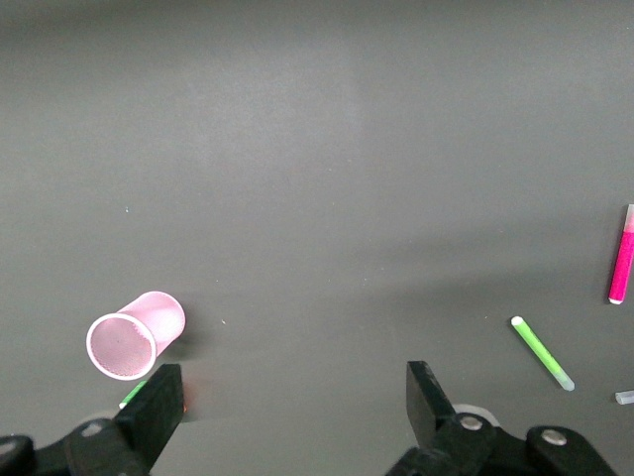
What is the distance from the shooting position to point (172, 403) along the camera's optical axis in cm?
14.3

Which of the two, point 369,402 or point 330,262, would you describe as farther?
point 369,402

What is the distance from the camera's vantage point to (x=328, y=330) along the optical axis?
55.3cm

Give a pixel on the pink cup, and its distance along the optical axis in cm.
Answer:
(135, 332), 51.5 cm

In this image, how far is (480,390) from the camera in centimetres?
55.3

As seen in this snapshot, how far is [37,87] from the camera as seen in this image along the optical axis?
514 mm

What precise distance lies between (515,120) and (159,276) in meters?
0.52

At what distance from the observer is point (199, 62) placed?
491 mm

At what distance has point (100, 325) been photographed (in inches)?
18.68

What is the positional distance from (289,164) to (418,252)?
0.21 meters

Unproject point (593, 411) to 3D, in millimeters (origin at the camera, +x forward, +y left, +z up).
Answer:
(545, -392, -241)

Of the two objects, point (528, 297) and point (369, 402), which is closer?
point (528, 297)

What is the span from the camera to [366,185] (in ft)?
1.66

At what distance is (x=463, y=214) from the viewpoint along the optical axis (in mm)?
504

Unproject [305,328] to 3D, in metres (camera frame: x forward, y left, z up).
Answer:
(0.555, 0.021, -0.125)

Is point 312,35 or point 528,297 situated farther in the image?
point 528,297

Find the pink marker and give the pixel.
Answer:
(622, 259)

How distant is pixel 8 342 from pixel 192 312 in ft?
1.02

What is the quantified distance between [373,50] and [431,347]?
15.93 inches
